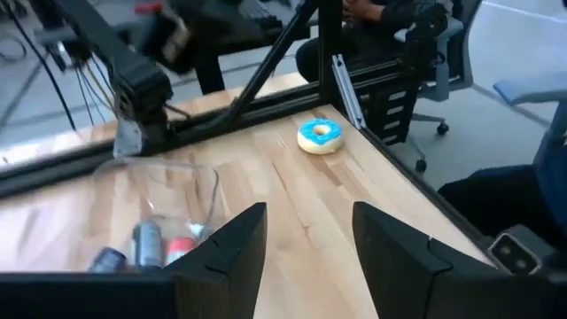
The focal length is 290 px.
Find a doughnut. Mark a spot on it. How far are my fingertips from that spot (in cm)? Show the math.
Where the fingertips would meet: at (312, 212), depth ≈ 11.0 cm
Doughnut: at (320, 133), depth ≈ 53.0 cm
Ahead = object depth - fingertip depth = 53.0 - 11.0 = 42.0 cm
Right of the fingertips ≈ 5.3 cm
Down from the fingertips ≈ -7.2 cm
Straight-line distance = sqrt(ahead^2 + right^2 + down^2) = sqrt(42.0^2 + 5.3^2 + (-7.2)^2) = 42.9 cm
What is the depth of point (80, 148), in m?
0.553
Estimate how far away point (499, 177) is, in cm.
71.5
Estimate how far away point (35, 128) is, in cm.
232.1
